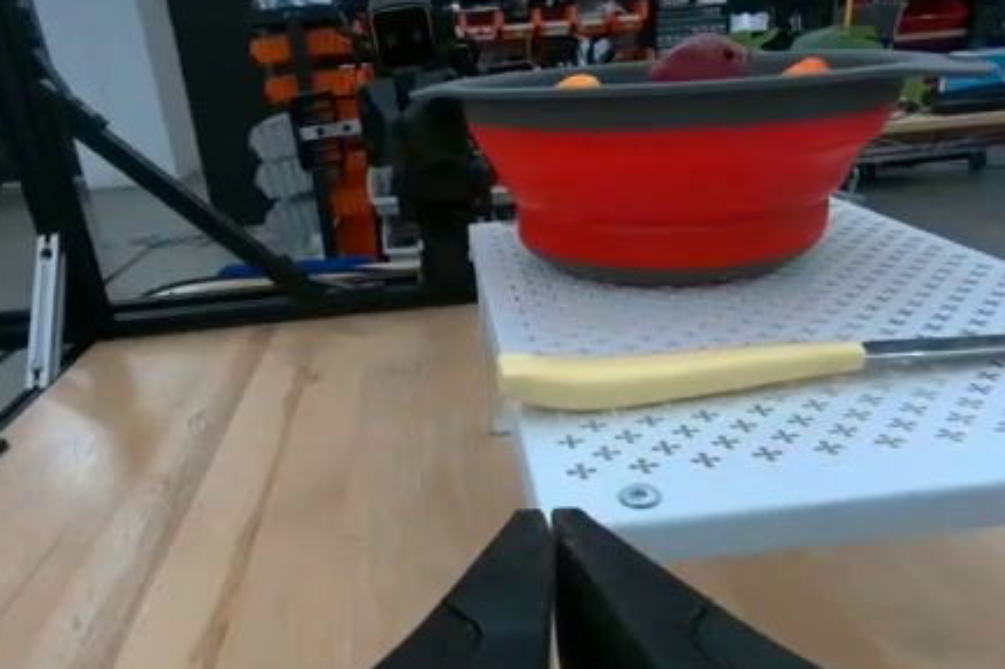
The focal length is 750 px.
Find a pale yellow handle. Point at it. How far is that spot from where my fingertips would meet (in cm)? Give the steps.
Where the fingertips would meet: at (544, 541), depth ≈ 10.9 cm
Pale yellow handle: at (576, 384), depth ≈ 21.0 cm
Ahead = object depth − fingertip depth = 21.0 − 10.9 = 10.1 cm
Right of the fingertips ≈ 1.9 cm
Down from the fingertips ≈ -2.7 cm
Straight-line distance = √(ahead² + right² + down²) = √(10.1² + 1.9² + (-2.7)²) = 10.6 cm
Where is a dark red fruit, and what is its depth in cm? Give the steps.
Position in the image: (706, 59)
Edges: (662, 56), (748, 56)
Size in pixels = 748 − 662 = 86 px
Real size ≈ 3.4 cm
Depth = focal length × real size ÷ size in pixels = 750 × 3.4 ÷ 86 = 29.7 cm
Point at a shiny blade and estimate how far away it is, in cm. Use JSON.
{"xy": [934, 349], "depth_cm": 22.8}
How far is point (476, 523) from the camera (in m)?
0.405
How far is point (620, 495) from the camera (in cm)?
17.5
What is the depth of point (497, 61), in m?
2.322
